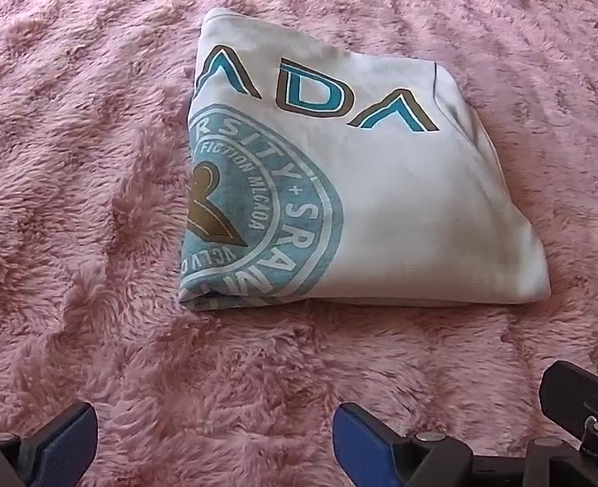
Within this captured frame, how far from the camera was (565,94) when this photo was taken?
62.1 cm

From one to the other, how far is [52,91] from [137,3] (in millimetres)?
204

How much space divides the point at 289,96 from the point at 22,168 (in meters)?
0.23

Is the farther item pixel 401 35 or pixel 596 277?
pixel 401 35

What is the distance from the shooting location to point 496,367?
35.6 centimetres

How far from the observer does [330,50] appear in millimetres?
532

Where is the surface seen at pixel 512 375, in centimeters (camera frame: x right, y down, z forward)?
(15.1, 8.8, 35.3)

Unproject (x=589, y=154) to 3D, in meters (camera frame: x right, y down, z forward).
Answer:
(0.327, -0.103, 0.543)

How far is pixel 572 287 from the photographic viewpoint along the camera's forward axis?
42.1 cm

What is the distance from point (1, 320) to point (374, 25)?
54.6cm

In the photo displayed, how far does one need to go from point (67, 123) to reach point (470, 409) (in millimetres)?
378

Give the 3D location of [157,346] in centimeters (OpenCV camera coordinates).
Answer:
(-8.5, 6.2, 31.7)

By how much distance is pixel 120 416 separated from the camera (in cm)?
28.2

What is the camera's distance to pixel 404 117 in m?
0.47

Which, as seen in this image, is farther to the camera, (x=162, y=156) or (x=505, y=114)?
(x=505, y=114)

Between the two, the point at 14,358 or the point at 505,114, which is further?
the point at 505,114

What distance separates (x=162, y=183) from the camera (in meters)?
0.40

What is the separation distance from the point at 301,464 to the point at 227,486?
0.04 metres

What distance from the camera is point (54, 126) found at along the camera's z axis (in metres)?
0.41

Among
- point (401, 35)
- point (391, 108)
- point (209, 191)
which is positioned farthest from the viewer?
point (401, 35)

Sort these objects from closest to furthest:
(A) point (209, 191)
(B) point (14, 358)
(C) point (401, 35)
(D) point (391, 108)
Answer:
(B) point (14, 358)
(A) point (209, 191)
(D) point (391, 108)
(C) point (401, 35)

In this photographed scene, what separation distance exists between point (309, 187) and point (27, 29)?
0.38 m

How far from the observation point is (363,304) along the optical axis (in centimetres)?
37.2
